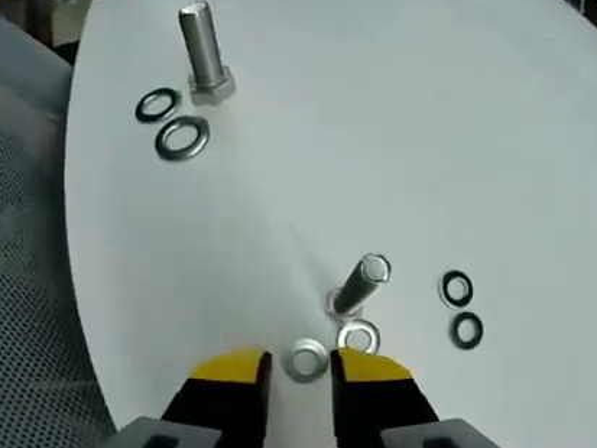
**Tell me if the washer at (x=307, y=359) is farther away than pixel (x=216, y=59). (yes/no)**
No

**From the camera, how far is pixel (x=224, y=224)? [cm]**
15.4

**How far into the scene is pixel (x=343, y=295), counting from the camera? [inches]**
4.3

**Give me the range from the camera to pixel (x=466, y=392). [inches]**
4.6

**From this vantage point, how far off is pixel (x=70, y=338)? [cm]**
13.2

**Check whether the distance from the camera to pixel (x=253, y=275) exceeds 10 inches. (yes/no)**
No

